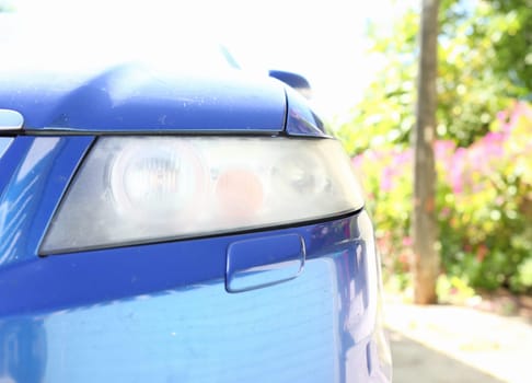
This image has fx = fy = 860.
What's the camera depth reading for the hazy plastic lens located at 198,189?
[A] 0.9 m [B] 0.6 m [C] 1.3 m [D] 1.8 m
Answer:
C
